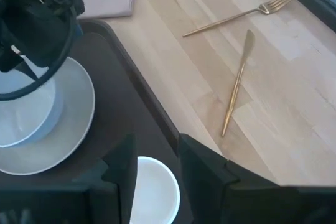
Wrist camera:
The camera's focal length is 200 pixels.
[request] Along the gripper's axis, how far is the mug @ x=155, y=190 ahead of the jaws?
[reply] 103 millimeters from the fingertips.
